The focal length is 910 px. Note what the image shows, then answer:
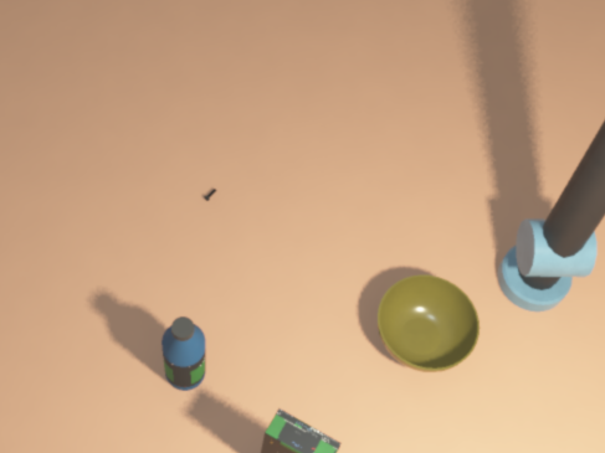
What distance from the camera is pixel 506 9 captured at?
1750mm

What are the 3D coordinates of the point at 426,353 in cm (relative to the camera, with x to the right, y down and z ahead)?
(18.8, 19.2, 139.2)

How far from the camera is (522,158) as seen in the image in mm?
1587

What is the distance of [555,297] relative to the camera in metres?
1.423

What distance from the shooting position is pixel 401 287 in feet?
4.576

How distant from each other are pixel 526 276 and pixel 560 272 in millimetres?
50

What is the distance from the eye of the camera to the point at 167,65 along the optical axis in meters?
1.614

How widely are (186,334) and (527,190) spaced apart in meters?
0.675

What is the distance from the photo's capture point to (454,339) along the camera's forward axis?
1.397 meters

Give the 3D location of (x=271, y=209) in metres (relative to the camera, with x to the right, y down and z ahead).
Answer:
(-0.051, -0.028, 1.492)

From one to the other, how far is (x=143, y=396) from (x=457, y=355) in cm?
46.8

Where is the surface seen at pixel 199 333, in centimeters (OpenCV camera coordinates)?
(-13.9, 14.5, 123.3)

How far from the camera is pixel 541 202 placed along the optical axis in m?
1.546

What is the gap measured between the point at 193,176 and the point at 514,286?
0.545 meters

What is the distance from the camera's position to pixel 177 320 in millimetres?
1199

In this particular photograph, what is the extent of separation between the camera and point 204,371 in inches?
51.98
